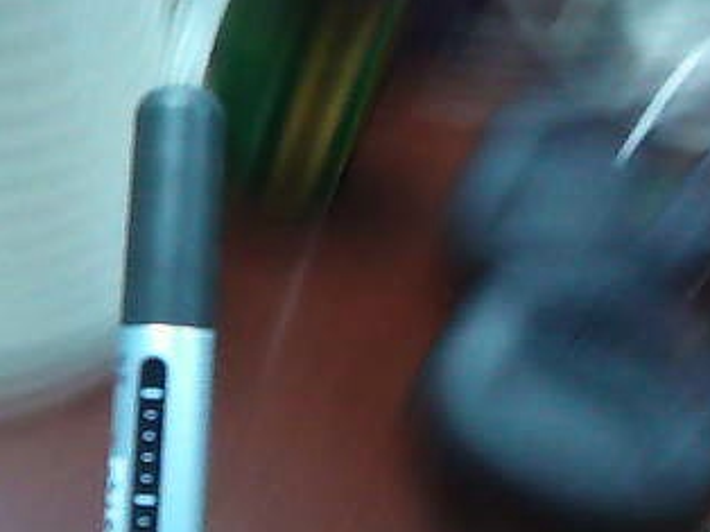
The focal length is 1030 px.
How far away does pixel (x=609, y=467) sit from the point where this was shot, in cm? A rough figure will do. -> Around 31 cm.
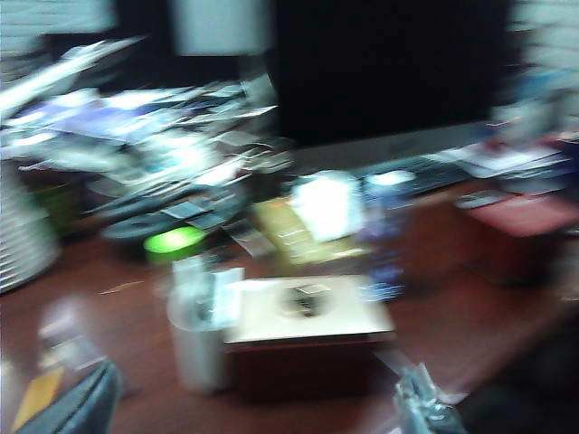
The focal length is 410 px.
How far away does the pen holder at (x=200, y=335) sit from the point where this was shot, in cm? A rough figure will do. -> Around 41 cm.
